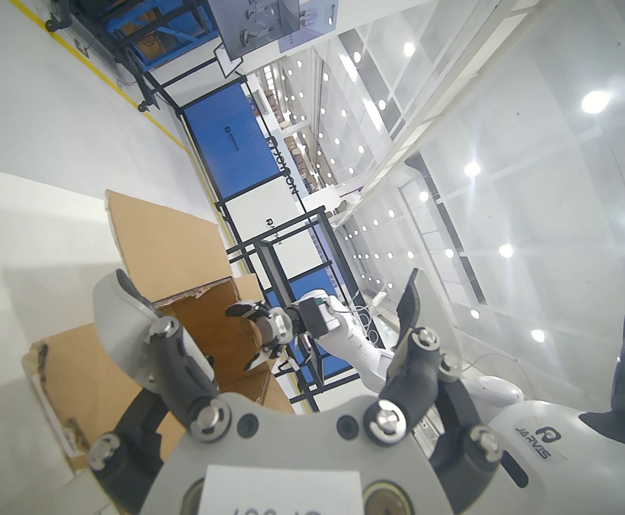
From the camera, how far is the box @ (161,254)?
11.0 inches

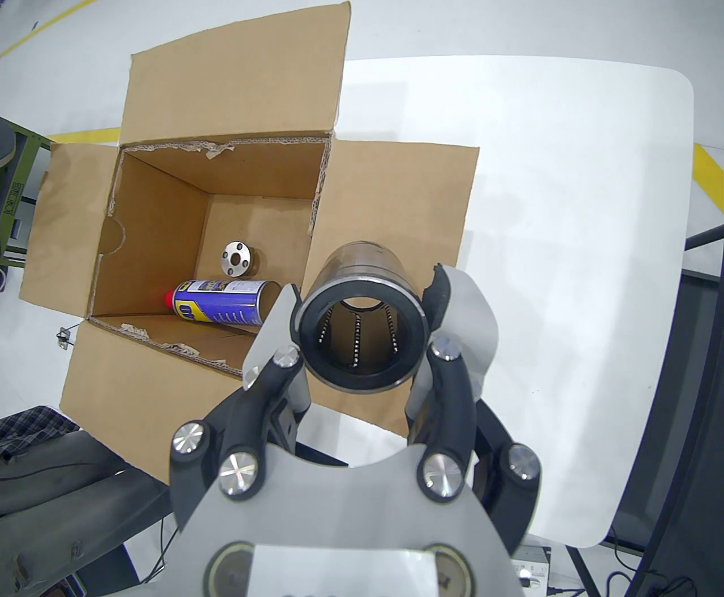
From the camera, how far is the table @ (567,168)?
12.3 inches

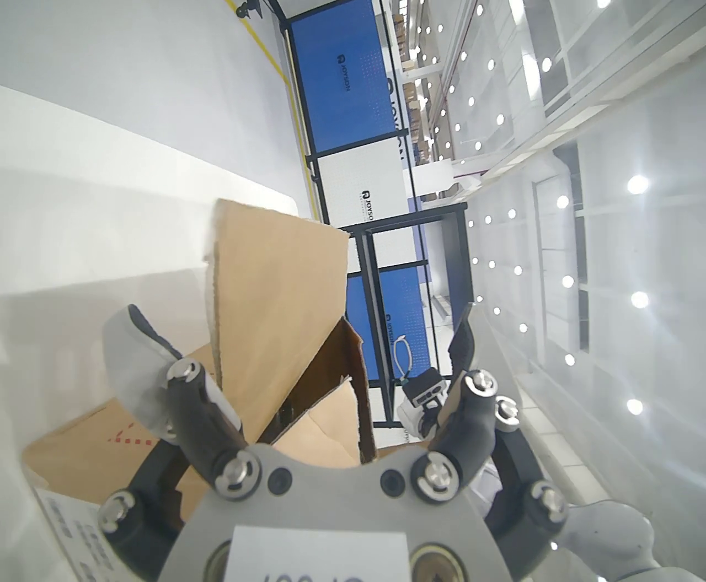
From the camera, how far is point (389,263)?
119.9 inches

